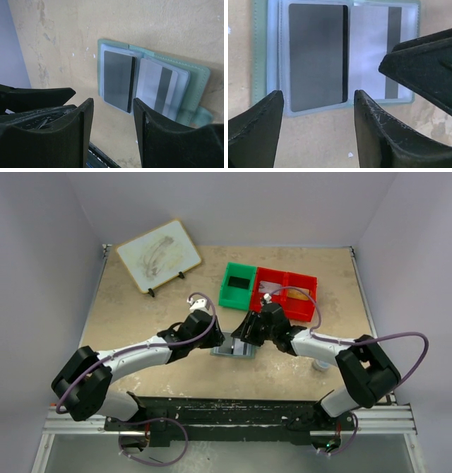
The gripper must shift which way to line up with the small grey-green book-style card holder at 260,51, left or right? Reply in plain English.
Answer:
Relative to the end effector, the small grey-green book-style card holder at 260,51 falls on the left.
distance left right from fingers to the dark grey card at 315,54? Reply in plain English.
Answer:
To line the gripper up with the dark grey card at 315,54, it needs to move 5 mm left.
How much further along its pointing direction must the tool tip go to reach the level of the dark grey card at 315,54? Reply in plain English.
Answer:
Along the gripper's pointing direction, the dark grey card at 315,54 lies ahead of the fingertips by 59 mm.
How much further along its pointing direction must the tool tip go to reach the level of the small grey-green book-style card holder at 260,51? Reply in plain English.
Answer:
The approach depth from the fingertips to the small grey-green book-style card holder at 260,51 is about 54 mm.
